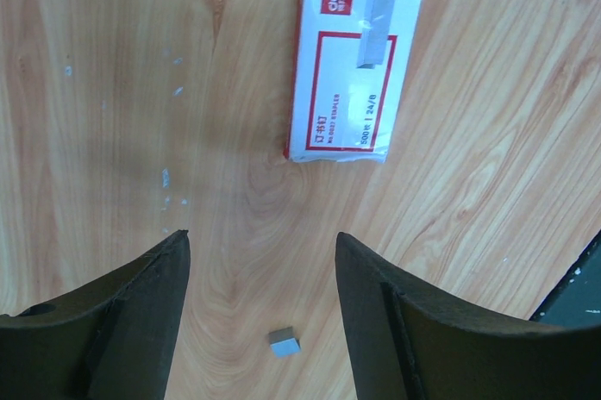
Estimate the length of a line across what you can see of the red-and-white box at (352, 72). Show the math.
Physical size ~ 3.9 cm
Edges: (294, 67), (404, 78)
Size in pixels = sqrt((404 - 294)**2 + (78 - 67)**2) = 111 px
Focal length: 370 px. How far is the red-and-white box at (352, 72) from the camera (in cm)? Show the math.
Distance from the camera = focal length * physical size / size in pixels = 370 * 3.9 / 111 = 13.0 cm
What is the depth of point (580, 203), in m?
0.175
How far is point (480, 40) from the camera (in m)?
0.137
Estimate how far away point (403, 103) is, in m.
0.147
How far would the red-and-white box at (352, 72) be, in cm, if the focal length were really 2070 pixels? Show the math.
Distance from the camera = focal length * physical size / size in pixels = 2070 * 3.9 / 111 = 72.7 cm
